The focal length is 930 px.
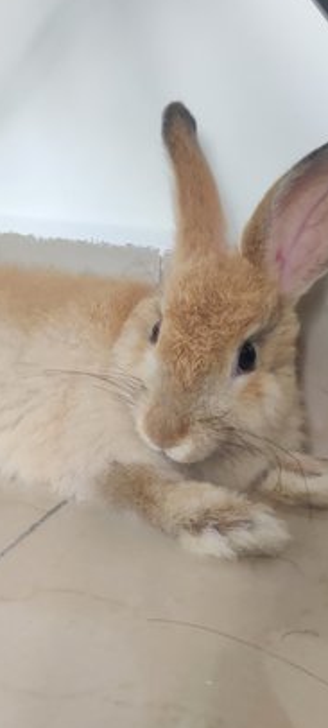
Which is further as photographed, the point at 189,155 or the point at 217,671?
the point at 189,155

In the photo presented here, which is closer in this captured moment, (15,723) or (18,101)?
(15,723)

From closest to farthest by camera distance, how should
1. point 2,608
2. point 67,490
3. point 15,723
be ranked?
point 15,723 < point 2,608 < point 67,490

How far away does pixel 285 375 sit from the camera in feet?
2.40

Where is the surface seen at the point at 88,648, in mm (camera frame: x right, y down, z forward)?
(-46, 173, 582)

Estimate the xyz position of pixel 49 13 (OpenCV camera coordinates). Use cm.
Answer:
(-10, -31, 79)

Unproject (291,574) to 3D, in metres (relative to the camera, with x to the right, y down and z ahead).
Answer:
(0.09, 0.15, 0.66)

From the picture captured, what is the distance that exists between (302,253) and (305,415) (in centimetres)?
16

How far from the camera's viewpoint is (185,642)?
0.59 m

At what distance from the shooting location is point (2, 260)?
0.87 m

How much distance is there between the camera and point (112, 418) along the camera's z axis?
732mm

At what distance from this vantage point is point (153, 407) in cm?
67

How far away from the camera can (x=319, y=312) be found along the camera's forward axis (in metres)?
0.77

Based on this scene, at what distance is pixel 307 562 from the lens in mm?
681

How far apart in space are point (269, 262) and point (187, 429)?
143mm

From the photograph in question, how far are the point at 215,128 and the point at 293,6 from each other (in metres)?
0.11

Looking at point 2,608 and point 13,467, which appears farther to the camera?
point 13,467

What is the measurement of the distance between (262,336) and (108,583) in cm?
21

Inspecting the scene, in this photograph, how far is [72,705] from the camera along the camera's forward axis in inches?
21.0

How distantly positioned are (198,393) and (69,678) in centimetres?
21

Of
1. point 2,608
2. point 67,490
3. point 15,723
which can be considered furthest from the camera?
point 67,490

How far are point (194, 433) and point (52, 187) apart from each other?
297 mm

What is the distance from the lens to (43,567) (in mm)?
664
